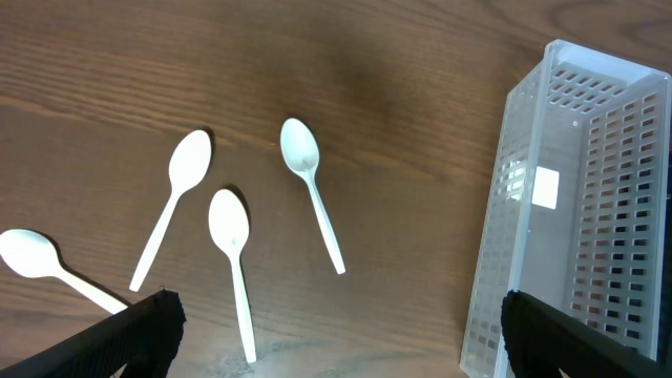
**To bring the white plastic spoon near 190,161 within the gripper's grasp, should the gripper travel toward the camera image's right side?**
no

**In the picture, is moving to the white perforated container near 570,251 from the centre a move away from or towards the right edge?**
towards

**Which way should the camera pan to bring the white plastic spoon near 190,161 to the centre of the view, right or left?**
left

